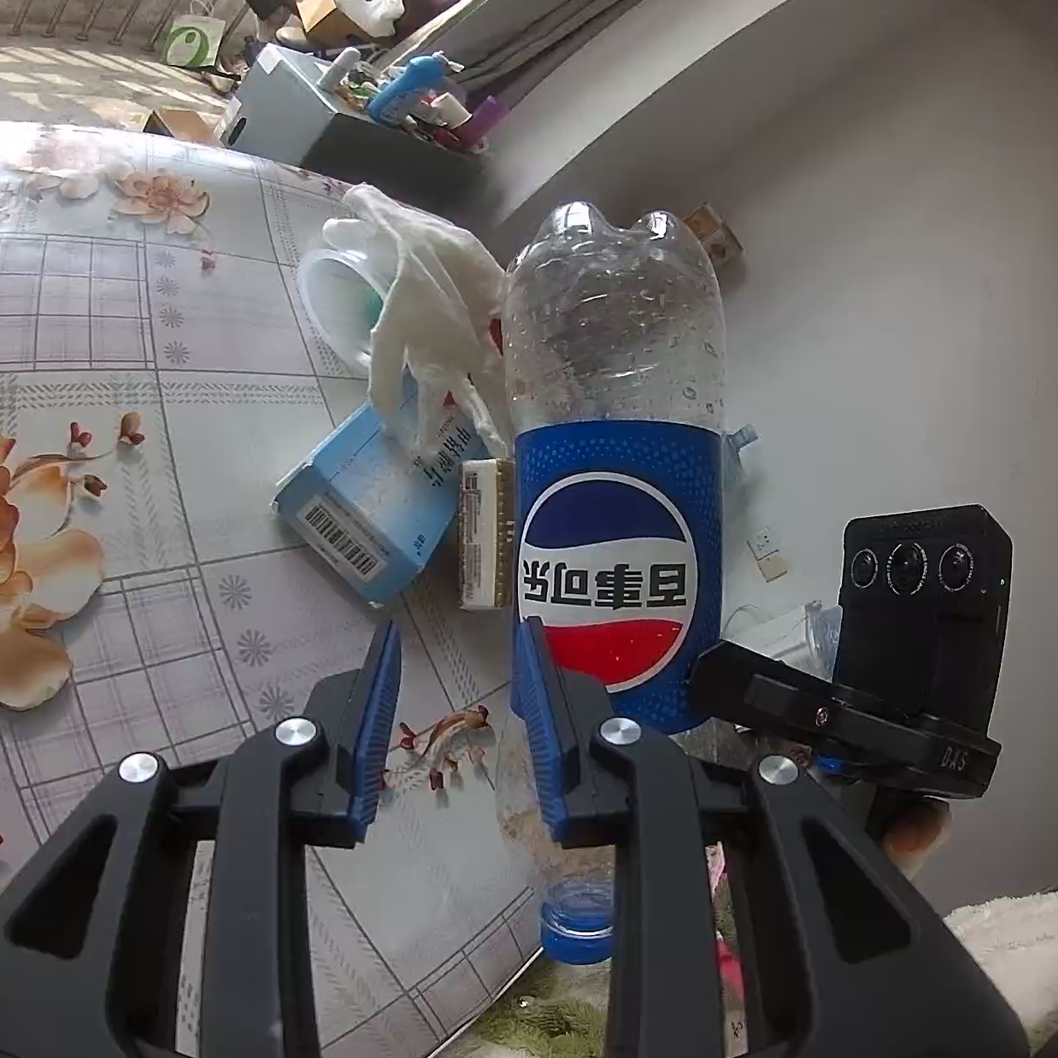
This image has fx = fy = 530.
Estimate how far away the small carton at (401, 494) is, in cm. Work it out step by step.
Real span ~ 7.0 cm
Endpoints: (336, 429), (442, 534)
Span in the image = sqrt((442 - 336)**2 + (534 - 429)**2) = 149 px
Distance from the camera = focal length * real span / span in the image = 530 * 7.0 / 149 = 24.9 cm
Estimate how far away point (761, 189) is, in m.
1.327
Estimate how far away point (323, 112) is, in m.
0.741
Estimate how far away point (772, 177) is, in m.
1.290
